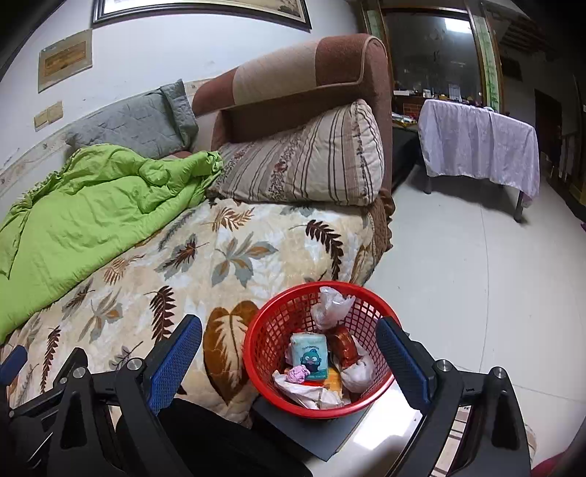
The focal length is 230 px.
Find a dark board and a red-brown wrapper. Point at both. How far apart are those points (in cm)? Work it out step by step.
Dark board: at (322, 437), depth ≈ 29.0 cm
Red-brown wrapper: at (344, 346), depth ≈ 31.8 cm
Offset across the image ≈ 17.4 cm
Depth offset = 31.8 - 29.0 = 2.8 cm
Total distance = sqrt(offset across the image^2 + depth offset^2) = sqrt(17.4^2 + 2.8^2) = 17.6 cm
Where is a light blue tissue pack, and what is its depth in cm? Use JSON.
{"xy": [310, 352], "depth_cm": 31.4}
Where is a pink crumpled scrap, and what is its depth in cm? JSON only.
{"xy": [299, 374], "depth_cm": 29.5}
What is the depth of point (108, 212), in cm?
61.2
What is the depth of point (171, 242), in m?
0.570
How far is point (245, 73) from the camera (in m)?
0.691
